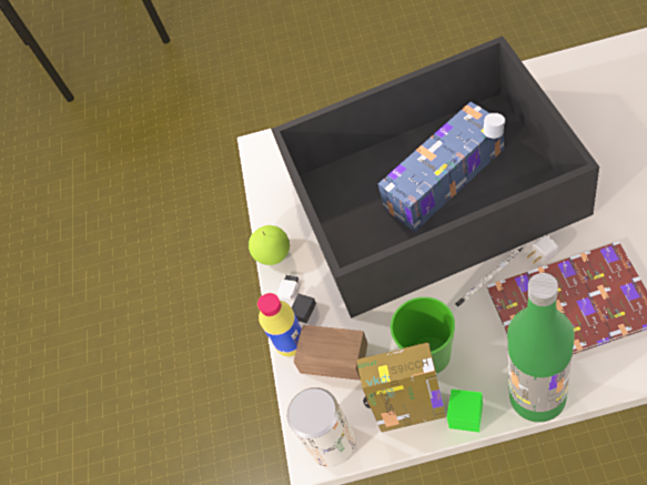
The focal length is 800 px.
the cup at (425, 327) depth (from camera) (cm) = 111.4
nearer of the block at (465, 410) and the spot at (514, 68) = block at (465, 410)
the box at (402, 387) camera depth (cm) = 96.1
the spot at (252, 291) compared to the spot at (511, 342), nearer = spot at (511, 342)
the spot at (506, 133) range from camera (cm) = 129.9
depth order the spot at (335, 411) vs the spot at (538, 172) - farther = spot at (538, 172)
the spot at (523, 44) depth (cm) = 246.1
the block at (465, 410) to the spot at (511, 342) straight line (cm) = 16.4
